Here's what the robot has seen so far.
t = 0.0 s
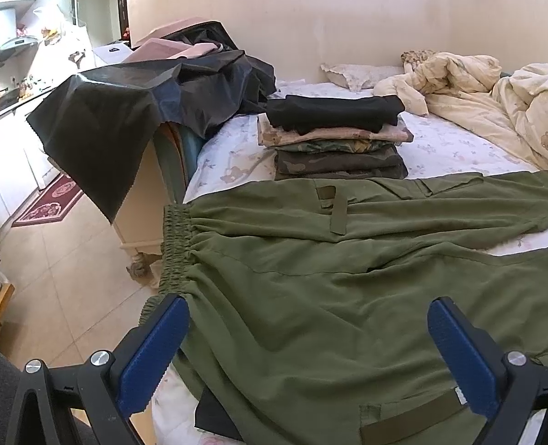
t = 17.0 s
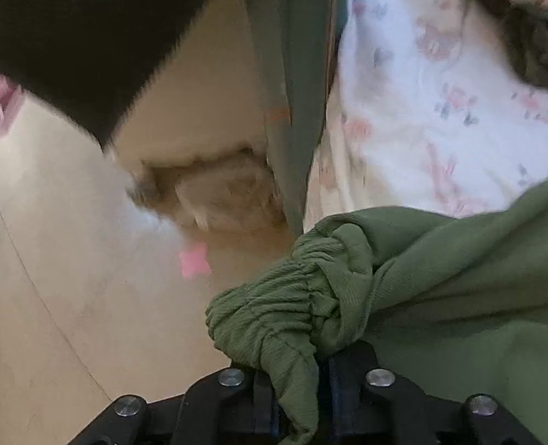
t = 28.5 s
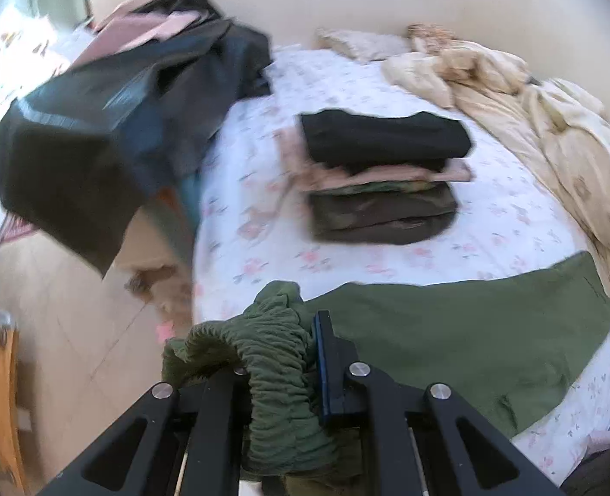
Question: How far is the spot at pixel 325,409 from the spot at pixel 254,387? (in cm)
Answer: 2.3 centimetres

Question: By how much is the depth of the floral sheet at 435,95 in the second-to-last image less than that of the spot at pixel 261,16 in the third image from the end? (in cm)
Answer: 110.0 centimetres

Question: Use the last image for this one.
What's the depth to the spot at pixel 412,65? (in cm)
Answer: 74.8 centimetres

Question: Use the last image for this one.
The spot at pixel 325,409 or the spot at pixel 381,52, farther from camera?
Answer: The spot at pixel 381,52

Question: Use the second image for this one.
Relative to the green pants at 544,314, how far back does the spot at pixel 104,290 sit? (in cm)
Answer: 58.8 centimetres

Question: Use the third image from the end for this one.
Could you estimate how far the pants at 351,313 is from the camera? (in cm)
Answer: 31.9 centimetres

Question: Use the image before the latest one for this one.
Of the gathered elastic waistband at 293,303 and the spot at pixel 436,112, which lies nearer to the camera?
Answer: The gathered elastic waistband at 293,303

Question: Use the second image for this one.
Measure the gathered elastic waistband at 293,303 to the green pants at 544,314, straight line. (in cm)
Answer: 12.3 centimetres

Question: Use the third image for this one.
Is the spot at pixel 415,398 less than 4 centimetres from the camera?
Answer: No

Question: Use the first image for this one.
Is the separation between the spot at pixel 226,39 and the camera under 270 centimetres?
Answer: Yes

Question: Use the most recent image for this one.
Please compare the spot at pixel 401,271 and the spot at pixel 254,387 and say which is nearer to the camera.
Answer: The spot at pixel 254,387

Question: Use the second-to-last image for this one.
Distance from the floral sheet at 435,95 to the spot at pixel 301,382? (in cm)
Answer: 23.1 centimetres

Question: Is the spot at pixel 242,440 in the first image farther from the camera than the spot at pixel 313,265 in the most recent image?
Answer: No

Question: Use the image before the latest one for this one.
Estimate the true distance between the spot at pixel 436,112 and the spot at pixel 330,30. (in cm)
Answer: 10.2 centimetres

